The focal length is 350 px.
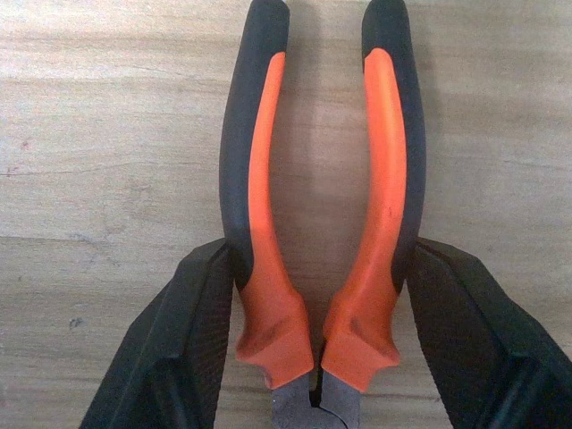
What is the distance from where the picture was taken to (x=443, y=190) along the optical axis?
108 mm

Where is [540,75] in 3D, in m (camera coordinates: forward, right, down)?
(0.110, 0.081, -0.044)

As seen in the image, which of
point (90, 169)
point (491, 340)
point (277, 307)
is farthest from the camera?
point (90, 169)

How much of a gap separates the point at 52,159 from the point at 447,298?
0.381ft

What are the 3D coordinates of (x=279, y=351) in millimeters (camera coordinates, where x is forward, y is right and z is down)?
(88, -1, 34)

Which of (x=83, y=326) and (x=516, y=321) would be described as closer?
(x=516, y=321)

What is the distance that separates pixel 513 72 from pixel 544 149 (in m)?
0.026

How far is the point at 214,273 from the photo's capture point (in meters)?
0.077

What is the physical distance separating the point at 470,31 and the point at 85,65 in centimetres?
12.2

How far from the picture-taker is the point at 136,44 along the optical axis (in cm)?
11.1

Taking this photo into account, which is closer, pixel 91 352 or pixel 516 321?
pixel 516 321

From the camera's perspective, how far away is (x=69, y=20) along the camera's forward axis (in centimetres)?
10.8

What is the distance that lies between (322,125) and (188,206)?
0.157ft

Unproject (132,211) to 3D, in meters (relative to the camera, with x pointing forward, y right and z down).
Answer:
(0.108, -0.046, -0.001)

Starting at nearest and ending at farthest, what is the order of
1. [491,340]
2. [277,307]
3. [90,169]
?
[491,340] < [277,307] < [90,169]

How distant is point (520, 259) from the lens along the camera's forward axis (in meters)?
0.108

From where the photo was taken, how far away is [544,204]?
4.27 inches

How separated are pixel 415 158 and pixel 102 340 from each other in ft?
0.339

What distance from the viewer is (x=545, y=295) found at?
10.9 cm

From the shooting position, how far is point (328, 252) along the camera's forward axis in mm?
105

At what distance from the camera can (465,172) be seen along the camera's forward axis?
4.25 inches

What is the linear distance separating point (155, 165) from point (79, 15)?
0.175 feet

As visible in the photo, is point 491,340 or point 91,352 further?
point 91,352
